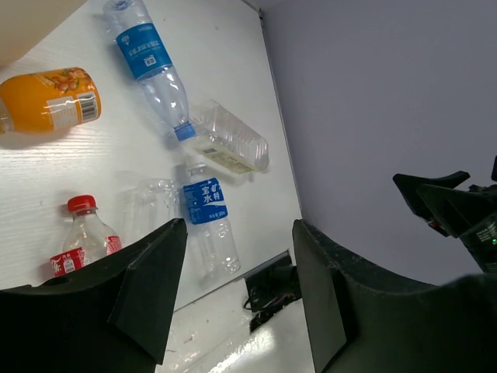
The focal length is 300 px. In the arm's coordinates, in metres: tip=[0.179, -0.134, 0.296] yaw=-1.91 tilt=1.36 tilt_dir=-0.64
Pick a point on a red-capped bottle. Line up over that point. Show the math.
Red-capped bottle: pixel (92, 240)
Spot straight below the gripper: (18, 260)
Gap right in the image ≈ 0.055 m
Gap up in the image ≈ 0.024 m
Image right, in the arm's axes = (cos(yaw), sin(yaw)) = (cos(-1.91), sin(-1.91)) = (-0.333, -0.943)
Image up, in the arm's axes = (-sin(yaw), cos(yaw)) = (0.943, -0.333)
Move = gap right × image right + gap up × image up = 0.055 × (-0.333, -0.943) + 0.024 × (0.943, -0.333) = (0.004, -0.060) m
New position = tip + move = (0.179, -0.134) + (0.004, -0.060) = (0.183, -0.194) m
Length of the move = √(0.004² + (-0.060)²) = 0.060 m
Lined up to begin with (within 0.02 m)? 0.060 ≥ 0.02, so no
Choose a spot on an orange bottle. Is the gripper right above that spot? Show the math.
Orange bottle: pixel (40, 102)
Spot straight below the gripper: (18, 260)
Gap right in the image ≈ -0.030 m, after correcting for the viewing angle (in raw pixels, the point is right of the landing spot)
Gap up in the image ≈ 0.148 m
Image right, in the arm's axes = (cos(yaw), sin(yaw)) = (cos(-1.91), sin(-1.91)) = (-0.333, -0.943)
Image up, in the arm's axes = (-sin(yaw), cos(yaw)) = (0.943, -0.333)
Move = gap right × image right + gap up × image up = -0.030 × (-0.333, -0.943) + 0.148 × (0.943, -0.333) = (0.150, -0.021) m
New position = tip + move = (0.179, -0.134) + (0.150, -0.021) = (0.329, -0.155) m
Length of the move = √(0.150² + (-0.021)²) = 0.151 m
Lined up (within 0.02 m)? 0.151 ≥ 0.02, so no
